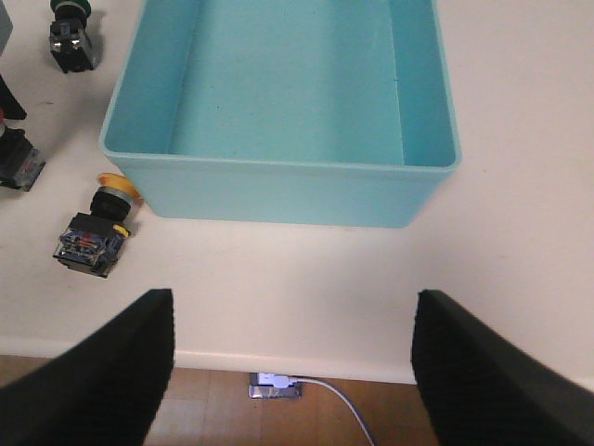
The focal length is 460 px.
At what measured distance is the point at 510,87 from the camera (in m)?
0.475

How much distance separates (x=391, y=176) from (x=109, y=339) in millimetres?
248

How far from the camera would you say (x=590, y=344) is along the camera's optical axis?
359 millimetres

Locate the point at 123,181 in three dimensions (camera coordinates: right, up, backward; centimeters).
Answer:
(-13.8, 2.5, -37.3)

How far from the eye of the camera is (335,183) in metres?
0.322

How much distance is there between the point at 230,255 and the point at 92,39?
0.975 ft

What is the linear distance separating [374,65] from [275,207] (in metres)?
0.220

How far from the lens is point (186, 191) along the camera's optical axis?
1.125ft

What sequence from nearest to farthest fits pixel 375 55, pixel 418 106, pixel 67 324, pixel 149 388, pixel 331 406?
1. pixel 149 388
2. pixel 67 324
3. pixel 418 106
4. pixel 375 55
5. pixel 331 406

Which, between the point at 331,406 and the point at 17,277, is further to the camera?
the point at 331,406

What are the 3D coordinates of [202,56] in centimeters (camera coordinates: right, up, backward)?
(-9.6, 16.4, -48.2)

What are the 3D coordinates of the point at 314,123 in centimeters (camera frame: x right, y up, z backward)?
(2.0, 8.7, -44.7)

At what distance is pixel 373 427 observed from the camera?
1.067m

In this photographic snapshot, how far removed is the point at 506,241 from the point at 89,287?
347 mm

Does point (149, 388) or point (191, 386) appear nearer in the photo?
point (149, 388)

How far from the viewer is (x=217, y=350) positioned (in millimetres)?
345

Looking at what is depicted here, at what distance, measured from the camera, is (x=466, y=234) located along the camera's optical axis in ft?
1.302

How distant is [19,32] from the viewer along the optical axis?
49.4 cm

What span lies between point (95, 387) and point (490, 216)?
0.391 meters

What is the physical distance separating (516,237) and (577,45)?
0.261 meters

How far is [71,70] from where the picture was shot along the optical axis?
466 mm

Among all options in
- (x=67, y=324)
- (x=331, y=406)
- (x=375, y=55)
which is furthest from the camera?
(x=331, y=406)

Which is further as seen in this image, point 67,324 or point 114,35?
point 114,35
